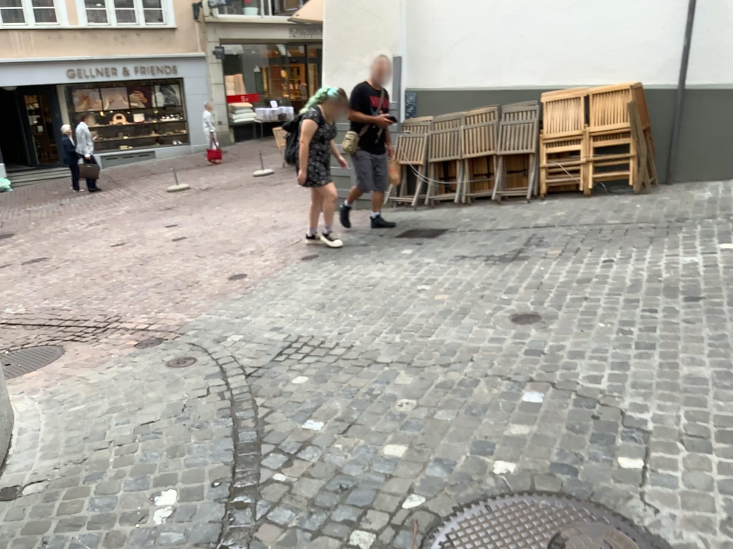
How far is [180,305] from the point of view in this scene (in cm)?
495

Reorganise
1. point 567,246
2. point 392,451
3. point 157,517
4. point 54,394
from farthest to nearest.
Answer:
point 567,246 → point 54,394 → point 392,451 → point 157,517

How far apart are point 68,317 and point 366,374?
2940 mm

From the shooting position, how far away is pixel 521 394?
2801 millimetres

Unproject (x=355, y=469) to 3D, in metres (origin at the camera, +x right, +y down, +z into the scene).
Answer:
(-0.02, 0.76, 2.40)

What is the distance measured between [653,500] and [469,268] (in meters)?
2.90

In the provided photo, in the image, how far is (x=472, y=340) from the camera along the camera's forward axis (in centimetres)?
348

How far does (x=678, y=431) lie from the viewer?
2367 millimetres

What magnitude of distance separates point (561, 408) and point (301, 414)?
45.8 inches

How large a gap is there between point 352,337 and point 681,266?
2.23 m

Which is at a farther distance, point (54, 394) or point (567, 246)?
point (567, 246)

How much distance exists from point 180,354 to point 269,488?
5.71 ft

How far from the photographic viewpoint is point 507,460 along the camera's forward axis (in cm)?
233

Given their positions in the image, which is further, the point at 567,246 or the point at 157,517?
the point at 567,246

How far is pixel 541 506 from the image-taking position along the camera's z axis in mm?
2055

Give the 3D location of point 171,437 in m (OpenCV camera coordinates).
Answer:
(-0.83, 0.72, 2.71)

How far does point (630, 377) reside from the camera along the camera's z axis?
9.22 feet

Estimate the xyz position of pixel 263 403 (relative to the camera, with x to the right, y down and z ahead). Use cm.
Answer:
(-47, 63, 301)

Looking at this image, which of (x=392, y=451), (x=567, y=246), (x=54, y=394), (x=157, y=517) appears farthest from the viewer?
(x=567, y=246)

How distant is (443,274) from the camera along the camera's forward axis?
15.6 feet

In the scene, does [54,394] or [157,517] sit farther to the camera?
[54,394]

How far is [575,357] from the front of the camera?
10.1 ft

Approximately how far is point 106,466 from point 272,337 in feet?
5.19
